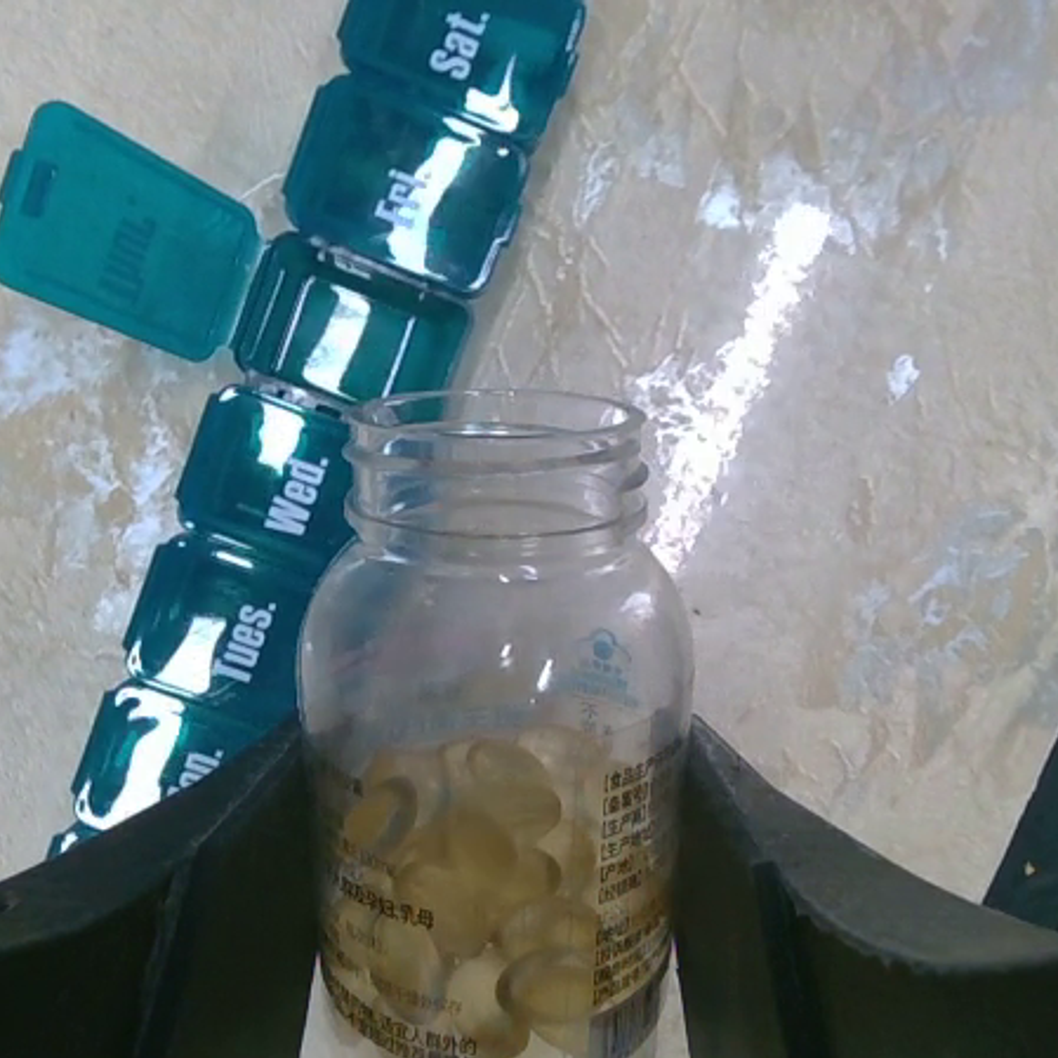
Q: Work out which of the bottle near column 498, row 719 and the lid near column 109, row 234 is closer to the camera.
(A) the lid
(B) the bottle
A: (B) the bottle
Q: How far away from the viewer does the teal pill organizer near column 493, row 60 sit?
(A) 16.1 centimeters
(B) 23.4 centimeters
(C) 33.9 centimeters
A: (A) 16.1 centimeters
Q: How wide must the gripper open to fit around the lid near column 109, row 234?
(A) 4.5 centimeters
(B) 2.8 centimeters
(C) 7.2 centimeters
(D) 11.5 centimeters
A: (B) 2.8 centimeters
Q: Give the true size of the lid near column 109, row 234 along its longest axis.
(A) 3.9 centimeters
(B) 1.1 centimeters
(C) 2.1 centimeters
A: (A) 3.9 centimeters
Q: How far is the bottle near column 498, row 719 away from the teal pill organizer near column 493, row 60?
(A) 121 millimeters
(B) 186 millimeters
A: (A) 121 millimeters
